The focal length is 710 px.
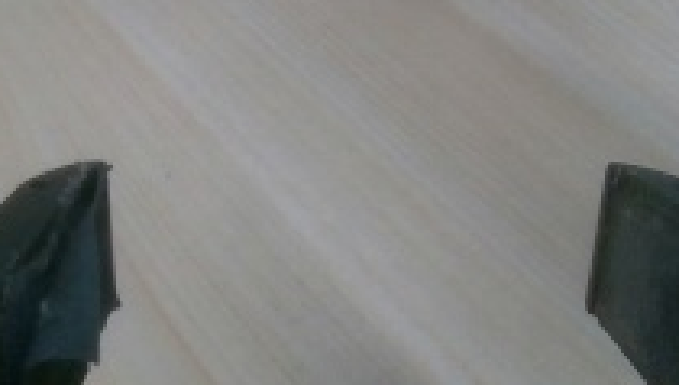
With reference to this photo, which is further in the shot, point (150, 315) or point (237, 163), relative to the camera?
point (237, 163)

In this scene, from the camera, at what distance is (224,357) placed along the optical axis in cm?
15.1

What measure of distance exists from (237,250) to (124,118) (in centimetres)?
5.0

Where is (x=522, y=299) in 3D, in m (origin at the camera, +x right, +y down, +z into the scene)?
(0.040, 0.023, 0.161)

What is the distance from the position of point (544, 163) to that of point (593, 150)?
1.3 cm

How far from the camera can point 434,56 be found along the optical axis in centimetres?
19.4

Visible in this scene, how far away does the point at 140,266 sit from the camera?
0.160 meters

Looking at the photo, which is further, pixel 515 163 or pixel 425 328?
pixel 515 163

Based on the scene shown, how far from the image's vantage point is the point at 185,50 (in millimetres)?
193

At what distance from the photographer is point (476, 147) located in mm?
180

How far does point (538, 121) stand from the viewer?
7.27 inches

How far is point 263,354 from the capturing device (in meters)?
0.152

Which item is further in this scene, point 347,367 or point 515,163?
point 515,163

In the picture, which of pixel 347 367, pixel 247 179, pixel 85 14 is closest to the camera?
pixel 347 367

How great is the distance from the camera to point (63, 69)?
188mm

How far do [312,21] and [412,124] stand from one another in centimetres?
4.5

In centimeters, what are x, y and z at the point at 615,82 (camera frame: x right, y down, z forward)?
(7.3, -3.0, 19.2)

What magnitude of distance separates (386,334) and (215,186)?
2.15 inches

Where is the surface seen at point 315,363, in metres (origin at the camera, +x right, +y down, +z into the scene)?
(-0.006, 0.036, 0.151)

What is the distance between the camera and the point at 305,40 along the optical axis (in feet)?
0.644

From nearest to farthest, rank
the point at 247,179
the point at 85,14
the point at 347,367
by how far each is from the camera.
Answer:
the point at 347,367
the point at 247,179
the point at 85,14

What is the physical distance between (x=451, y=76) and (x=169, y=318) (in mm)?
97
